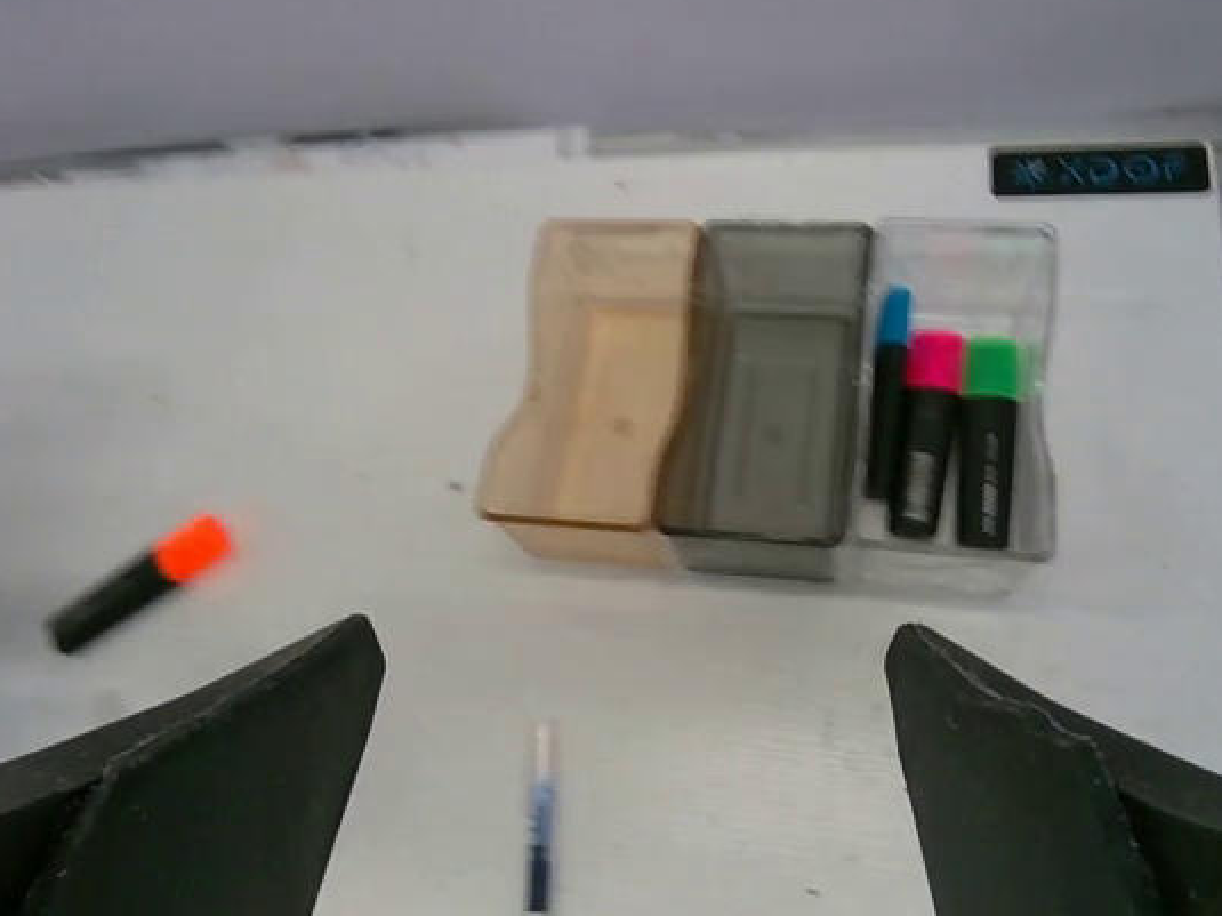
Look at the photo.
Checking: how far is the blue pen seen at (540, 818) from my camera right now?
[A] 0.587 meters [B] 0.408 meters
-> B
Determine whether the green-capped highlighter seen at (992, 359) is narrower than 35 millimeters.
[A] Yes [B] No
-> A
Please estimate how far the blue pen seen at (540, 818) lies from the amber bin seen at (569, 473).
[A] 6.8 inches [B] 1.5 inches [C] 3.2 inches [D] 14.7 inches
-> A
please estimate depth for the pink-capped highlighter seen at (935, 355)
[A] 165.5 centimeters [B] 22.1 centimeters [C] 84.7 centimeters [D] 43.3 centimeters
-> D
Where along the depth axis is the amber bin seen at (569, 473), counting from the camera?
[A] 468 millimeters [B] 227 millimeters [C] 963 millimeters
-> A
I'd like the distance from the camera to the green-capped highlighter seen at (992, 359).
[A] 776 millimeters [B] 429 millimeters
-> B
